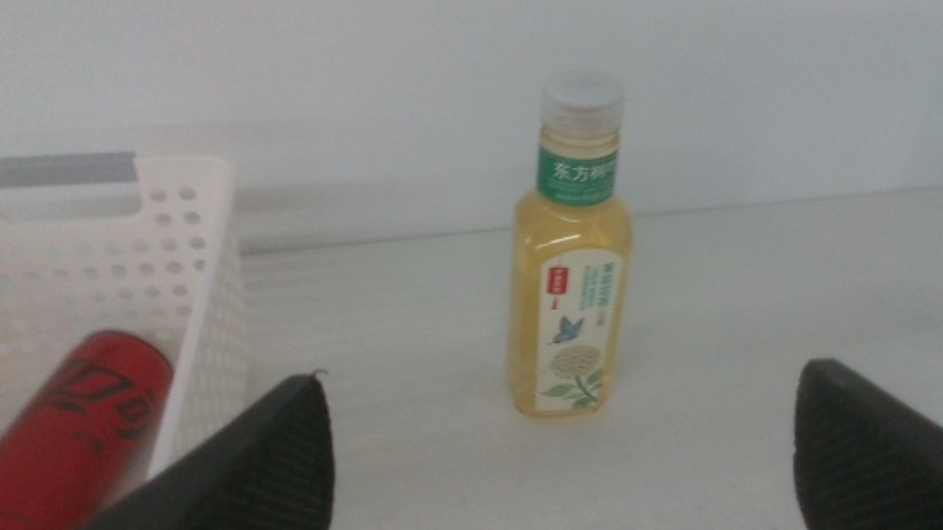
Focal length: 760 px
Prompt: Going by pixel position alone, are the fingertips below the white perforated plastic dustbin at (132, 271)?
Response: yes

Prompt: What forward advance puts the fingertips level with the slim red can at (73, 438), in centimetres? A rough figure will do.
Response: 19

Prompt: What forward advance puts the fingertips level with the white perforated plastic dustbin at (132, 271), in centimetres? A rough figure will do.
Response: 30

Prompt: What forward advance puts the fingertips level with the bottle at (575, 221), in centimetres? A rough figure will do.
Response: 26

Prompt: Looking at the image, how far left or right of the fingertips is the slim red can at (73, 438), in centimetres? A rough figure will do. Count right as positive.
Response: -22

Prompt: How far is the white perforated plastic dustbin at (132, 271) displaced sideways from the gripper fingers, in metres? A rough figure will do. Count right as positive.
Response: -0.23

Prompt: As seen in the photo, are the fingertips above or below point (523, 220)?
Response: below

